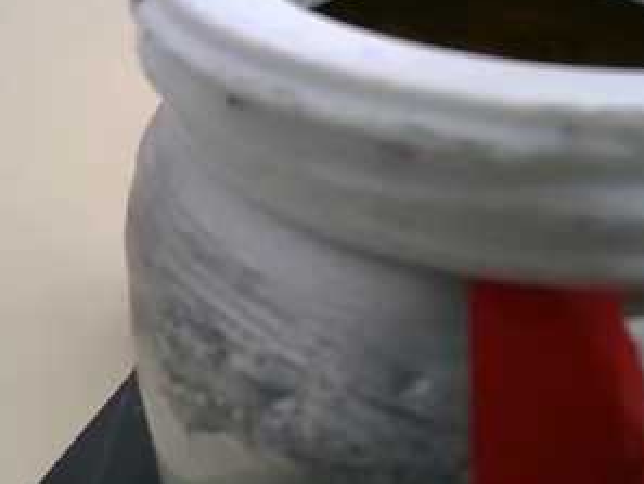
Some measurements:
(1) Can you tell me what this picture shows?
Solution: It is a blurry close-up of a whitish-grey, round container with an open top, dark smudges on its side and a red patch at the right, against a pale background.
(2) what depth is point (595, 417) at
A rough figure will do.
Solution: About 5 cm.
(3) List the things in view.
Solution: A grey-white jar or pot, a red patch, a dark object at the lower left, a pale background
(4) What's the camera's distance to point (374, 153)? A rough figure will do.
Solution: Estimated at 5 cm.
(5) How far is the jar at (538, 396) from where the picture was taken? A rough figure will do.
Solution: It's about 5 cm away.
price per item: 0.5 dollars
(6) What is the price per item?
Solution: The price is 0.5 dollars per item.
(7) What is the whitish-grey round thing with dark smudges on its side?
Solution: It looks like an open jar or pot.
